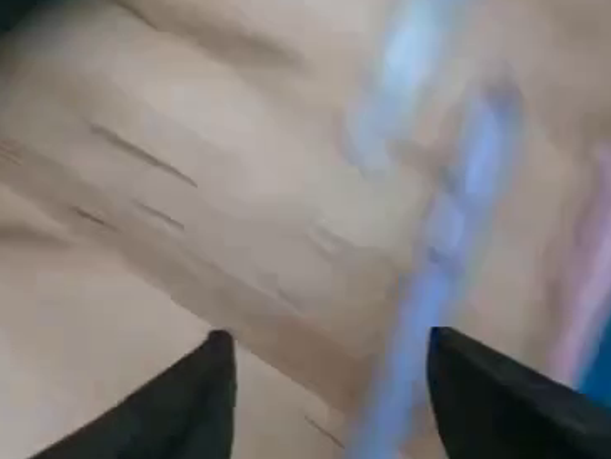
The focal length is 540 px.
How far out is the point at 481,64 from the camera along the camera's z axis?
0.476ft

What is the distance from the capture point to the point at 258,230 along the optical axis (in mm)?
150

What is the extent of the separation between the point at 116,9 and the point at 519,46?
11.3cm

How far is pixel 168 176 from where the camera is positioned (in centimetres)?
15.3

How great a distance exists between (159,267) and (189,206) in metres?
0.019

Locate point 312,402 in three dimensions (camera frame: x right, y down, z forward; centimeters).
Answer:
(0.2, 4.7, 14.5)

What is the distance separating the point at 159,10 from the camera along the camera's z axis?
0.157 metres

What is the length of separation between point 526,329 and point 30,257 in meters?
0.140

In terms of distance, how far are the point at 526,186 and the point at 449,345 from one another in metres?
0.064

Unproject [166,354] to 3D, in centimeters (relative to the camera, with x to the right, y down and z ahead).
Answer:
(-3.9, 3.5, 15.0)

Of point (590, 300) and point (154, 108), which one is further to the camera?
point (154, 108)

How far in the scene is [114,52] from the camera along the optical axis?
15.8 centimetres

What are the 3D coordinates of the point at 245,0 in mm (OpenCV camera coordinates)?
(-17, -64, 154)

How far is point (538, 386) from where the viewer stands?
0.078 metres

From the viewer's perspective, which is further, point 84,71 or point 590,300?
point 84,71

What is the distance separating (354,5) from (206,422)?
119mm

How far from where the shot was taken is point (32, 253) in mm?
157

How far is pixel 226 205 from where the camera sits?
151mm

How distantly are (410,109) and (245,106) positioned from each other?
0.045 metres

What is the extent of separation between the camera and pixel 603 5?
14.3 centimetres
